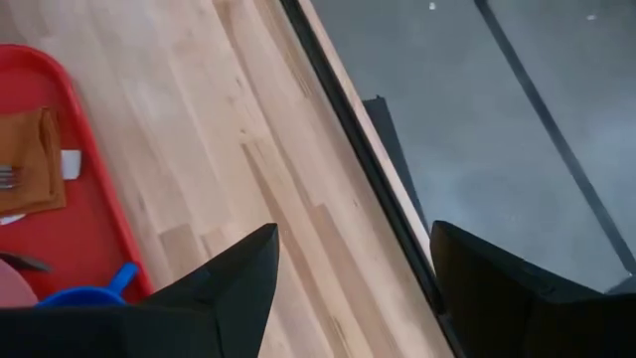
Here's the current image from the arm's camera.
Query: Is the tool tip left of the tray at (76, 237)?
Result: No
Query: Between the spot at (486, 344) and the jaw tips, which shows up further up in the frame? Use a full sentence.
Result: The jaw tips are further up in the frame.
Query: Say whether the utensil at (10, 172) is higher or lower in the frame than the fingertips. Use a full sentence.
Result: The utensil at (10, 172) is higher in the frame.
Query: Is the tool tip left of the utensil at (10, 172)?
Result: No
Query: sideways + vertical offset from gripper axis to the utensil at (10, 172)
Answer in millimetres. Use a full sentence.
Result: To line the gripper up with the utensil at (10, 172) in its own frame, it should move 362 millimetres left and 62 millimetres down.
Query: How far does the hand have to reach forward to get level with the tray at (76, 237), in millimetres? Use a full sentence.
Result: Projected onto the approach axis, the distance from the fingertips to the tray at (76, 237) comes to 227 millimetres.
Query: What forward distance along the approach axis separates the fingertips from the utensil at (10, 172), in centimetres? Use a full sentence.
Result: The approach-axis offset between the TCP and the utensil at (10, 172) is 24.3 centimetres.
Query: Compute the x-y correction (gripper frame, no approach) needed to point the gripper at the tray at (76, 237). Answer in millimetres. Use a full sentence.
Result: To line the gripper up with the tray at (76, 237) in its own frame, it should move 296 millimetres left and 136 millimetres down.
